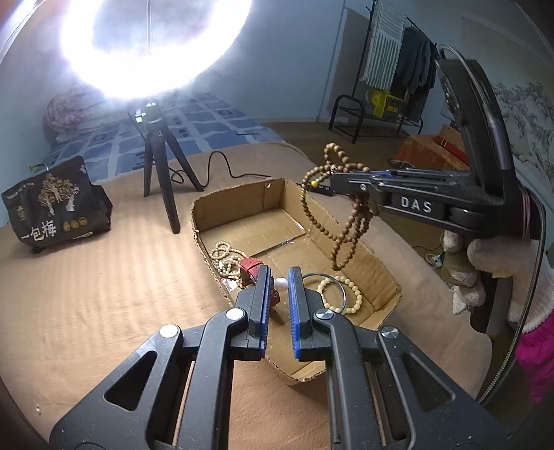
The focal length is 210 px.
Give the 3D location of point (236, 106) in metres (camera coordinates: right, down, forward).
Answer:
(-0.328, -0.899, 1.534)

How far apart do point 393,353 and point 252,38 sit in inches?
71.26

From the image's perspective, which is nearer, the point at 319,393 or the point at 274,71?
the point at 319,393

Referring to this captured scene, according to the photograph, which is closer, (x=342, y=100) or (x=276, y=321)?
(x=276, y=321)

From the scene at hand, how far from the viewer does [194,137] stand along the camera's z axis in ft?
2.046

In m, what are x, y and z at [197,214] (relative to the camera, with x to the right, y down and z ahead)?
(-0.114, -0.006, 0.293)

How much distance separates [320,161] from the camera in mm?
1332

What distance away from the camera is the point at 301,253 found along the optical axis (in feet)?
1.029

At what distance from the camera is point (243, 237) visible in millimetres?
318

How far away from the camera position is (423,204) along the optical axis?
3.73 inches

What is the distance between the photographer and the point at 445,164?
110.1 centimetres

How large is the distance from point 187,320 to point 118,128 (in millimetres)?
889

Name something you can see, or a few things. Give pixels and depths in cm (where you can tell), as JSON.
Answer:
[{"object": "red strap", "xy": [251, 267], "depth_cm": 22.1}, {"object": "small white bead", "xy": [281, 284]}, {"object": "cardboard box", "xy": [239, 203], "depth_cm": 33.1}, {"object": "tan bed", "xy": [104, 277], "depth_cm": 22.7}, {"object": "cream bead bracelet", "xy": [341, 296]}, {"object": "pale bead strand", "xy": [225, 254]}]

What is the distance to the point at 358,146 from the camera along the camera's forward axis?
167.4cm

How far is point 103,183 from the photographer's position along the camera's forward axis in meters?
0.376

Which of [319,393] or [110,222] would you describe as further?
[110,222]

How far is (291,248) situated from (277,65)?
67.87 inches

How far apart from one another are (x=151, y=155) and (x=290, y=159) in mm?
351
